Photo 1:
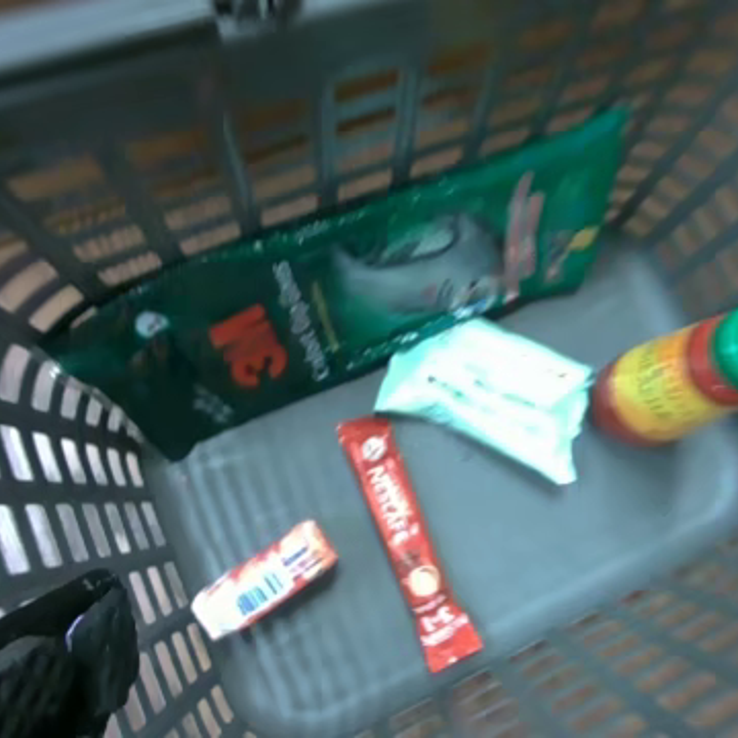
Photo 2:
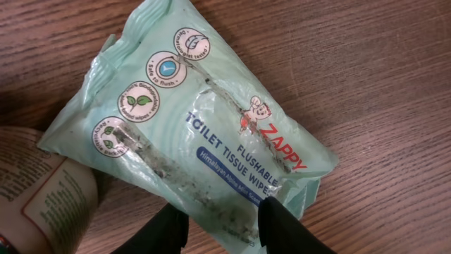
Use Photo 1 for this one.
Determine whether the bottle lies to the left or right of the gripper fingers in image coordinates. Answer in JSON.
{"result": "right"}
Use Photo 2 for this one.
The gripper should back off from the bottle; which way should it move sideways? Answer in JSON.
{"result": "right"}
